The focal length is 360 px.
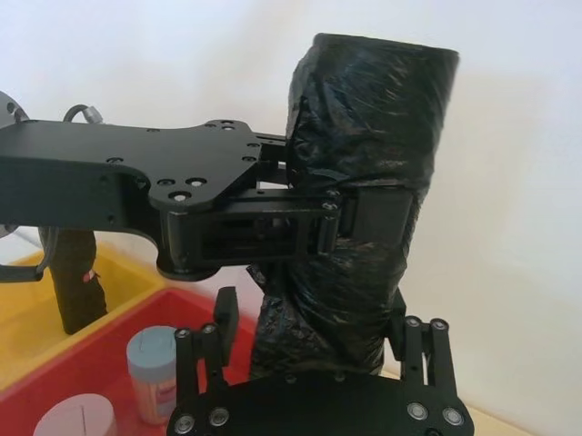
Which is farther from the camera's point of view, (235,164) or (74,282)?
(74,282)

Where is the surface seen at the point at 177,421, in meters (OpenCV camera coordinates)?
(-0.032, 0.057, 0.099)

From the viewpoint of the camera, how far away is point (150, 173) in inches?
4.25

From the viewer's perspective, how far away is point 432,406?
4.04 inches

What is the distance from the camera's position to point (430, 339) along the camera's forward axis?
0.463ft

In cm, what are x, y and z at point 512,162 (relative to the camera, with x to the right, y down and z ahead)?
(14.5, -3.6, 23.3)

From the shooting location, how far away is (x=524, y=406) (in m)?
0.285

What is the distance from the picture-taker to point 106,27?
368 mm

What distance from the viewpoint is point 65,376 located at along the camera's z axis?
318 millimetres

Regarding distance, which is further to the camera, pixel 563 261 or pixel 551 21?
pixel 563 261

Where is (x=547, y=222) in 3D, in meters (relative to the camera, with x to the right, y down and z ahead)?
(0.169, 0.003, 0.234)

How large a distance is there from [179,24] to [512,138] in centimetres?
29.1

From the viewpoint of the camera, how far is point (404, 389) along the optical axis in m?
0.108

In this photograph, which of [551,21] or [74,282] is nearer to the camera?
[551,21]

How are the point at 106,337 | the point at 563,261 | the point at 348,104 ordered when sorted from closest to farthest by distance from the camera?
the point at 348,104 < the point at 563,261 < the point at 106,337

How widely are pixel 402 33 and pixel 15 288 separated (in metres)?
0.500

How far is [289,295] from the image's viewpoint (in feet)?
0.443

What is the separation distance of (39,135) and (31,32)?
0.420 m

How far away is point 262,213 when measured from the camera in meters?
0.102

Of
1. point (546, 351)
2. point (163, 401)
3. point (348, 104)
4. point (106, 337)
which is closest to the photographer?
point (348, 104)

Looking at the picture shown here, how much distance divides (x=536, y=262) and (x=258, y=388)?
0.228 m

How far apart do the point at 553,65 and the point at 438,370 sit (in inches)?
7.61

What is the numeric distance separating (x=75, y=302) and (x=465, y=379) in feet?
1.341
